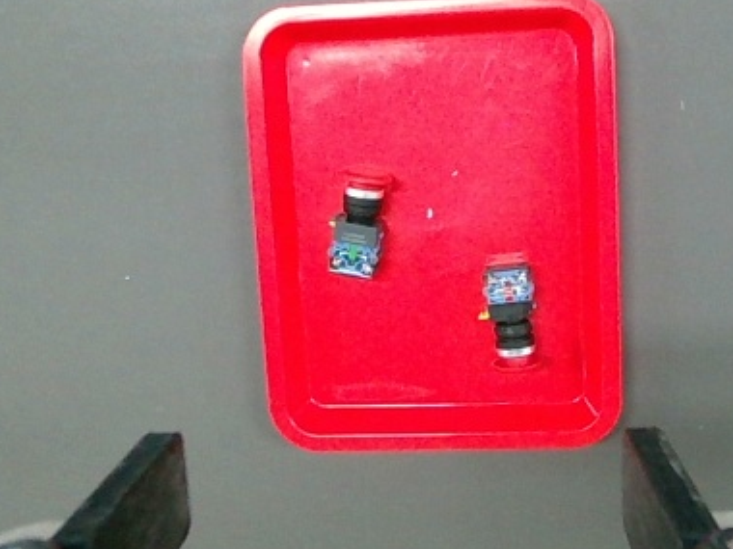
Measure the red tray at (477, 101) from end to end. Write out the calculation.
Real size ~ 33.3 cm
Endpoints: (425, 1), (446, 447)
Size in pixels = sqrt((446 - 425)**2 + (447 - 1)**2) = 446 px
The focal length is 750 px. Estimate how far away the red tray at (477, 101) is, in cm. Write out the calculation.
Distance from the camera = focal length * real size / size in pixels = 750 * 33.3 / 446 = 56.0 cm
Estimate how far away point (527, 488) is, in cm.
58.9
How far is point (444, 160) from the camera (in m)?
0.564
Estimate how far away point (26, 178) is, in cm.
58.9
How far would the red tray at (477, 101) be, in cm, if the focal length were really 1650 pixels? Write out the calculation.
Distance from the camera = focal length * real size / size in pixels = 1650 * 33.3 / 446 = 123.2 cm
